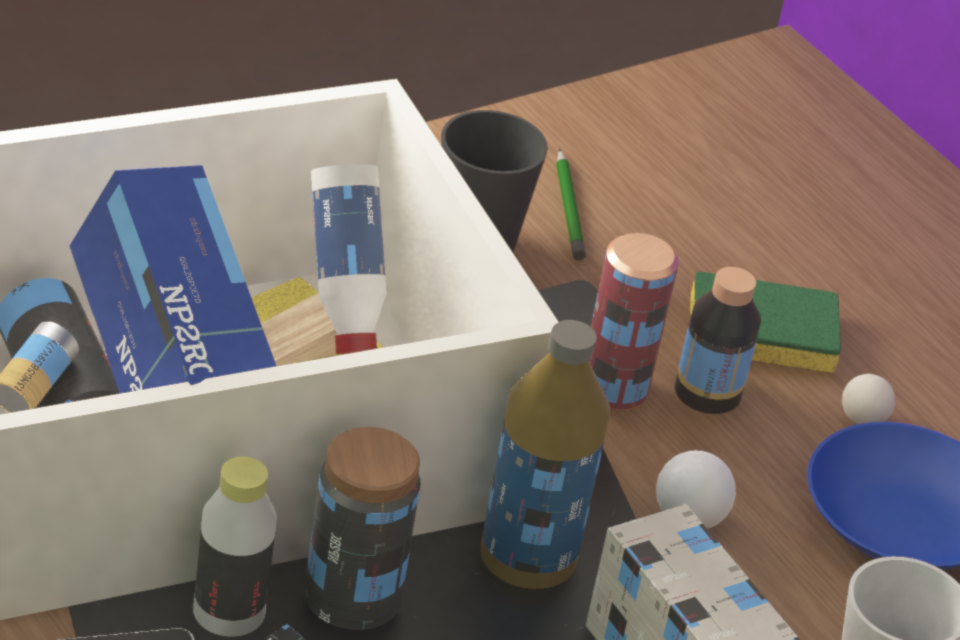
- Range to the point at (17, 119)?
A) 2.5ft B) 5.2ft C) 11.1ft D) 23.7ft
- C)
- If I drew a straight line from the bottle at (349, 252) to the battery at (36, 367), how long would it be?
A) 0.4ft B) 0.2ft C) 0.8ft D) 1.5ft
- C)
- Looking at this photo, what's the depth of the box at (166, 282)?
A) 5.8ft B) 11.6ft
- A)
- Depth reading at the point at (435, 281)?
A) 6.5ft B) 3.5ft C) 12.3ft D) 23.2ft
- A)
- How far away does the bowl at (891, 491) sit from the point where this was shot?
A) 6.6ft B) 3.6ft
- A)
- Estimate how far from the lens the bottle at (349, 252) is.
A) 6.4ft B) 9.1ft C) 4.5ft D) 12.9ft
- A)
- Quick one: depth of the battery at (36, 367)?
A) 2.9ft B) 6.1ft
- B)
- The point at (343, 555) and the point at (521, 209): which one is nearer to the camera?
A) the point at (521, 209) B) the point at (343, 555)
- B)
